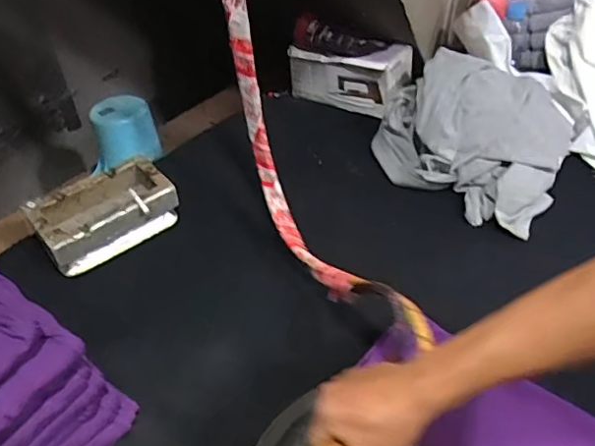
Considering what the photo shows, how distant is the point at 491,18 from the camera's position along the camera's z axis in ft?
3.502

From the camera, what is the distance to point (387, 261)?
44.56 inches

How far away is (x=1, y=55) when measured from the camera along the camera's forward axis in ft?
3.909

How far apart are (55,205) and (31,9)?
0.548 meters

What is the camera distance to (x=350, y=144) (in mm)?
1087

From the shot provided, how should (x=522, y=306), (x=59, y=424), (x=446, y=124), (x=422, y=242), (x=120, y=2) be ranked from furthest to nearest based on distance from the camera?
(x=120, y=2)
(x=422, y=242)
(x=446, y=124)
(x=59, y=424)
(x=522, y=306)

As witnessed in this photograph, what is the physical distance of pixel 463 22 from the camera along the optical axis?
108.5 cm

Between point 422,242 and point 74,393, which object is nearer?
point 74,393

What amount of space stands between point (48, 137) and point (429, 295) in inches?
40.24

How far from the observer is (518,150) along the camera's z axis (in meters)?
0.946

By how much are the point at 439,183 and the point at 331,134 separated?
25.7 cm

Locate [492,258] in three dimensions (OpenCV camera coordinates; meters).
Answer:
(0.378, 0.070, 1.069)

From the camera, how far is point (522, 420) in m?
0.647

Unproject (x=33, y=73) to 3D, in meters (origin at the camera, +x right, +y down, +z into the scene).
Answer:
(-0.622, -0.354, 1.283)

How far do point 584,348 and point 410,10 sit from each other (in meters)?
0.845

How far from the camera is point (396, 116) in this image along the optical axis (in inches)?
40.86

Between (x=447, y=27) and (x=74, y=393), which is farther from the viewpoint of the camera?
(x=447, y=27)

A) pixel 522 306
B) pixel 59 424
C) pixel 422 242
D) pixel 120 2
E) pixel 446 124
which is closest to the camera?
pixel 522 306

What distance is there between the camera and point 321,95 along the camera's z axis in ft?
3.876

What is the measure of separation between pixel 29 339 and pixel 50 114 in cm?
97.9

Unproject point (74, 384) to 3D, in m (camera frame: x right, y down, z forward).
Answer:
(-0.247, 0.179, 0.603)

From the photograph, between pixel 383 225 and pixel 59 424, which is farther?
pixel 383 225

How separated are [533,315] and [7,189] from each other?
1292 millimetres
